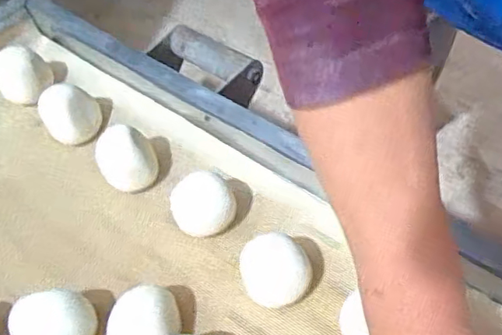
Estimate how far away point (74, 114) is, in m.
0.484
